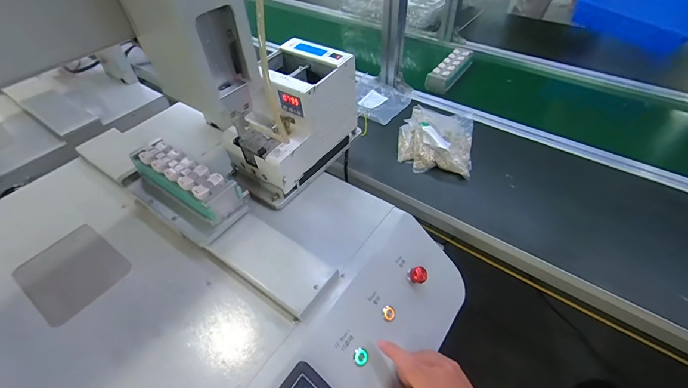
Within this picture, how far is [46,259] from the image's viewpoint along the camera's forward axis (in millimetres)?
497

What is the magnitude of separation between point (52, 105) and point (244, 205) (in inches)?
27.17

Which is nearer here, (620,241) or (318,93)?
(318,93)

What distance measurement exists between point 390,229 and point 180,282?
0.308m

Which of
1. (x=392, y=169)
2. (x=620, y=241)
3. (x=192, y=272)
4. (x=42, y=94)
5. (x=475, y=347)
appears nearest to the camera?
(x=192, y=272)

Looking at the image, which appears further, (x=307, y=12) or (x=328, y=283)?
(x=307, y=12)

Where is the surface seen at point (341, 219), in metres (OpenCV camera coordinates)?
(-0.003, 0.039, 0.520)

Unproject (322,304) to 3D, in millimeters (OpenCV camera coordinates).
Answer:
(-27, 139, 427)

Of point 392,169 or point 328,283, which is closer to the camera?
point 328,283

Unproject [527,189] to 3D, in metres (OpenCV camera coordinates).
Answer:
(0.449, -0.011, 0.826)

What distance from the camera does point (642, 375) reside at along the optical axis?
111.9 cm

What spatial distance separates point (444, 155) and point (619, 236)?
47.4 centimetres

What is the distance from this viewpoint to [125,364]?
0.394 metres

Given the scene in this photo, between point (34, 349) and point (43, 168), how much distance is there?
471mm

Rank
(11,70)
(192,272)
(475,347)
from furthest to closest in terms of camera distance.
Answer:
(475,347)
(192,272)
(11,70)

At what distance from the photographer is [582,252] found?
0.832 metres

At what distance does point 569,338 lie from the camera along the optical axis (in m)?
1.193

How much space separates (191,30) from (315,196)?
0.288 meters

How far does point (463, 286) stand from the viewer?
535mm

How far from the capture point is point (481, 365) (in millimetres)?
1263

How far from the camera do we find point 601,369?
1.179 metres

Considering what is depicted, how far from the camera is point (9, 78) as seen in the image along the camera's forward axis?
0.341 meters

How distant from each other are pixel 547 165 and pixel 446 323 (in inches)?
19.35
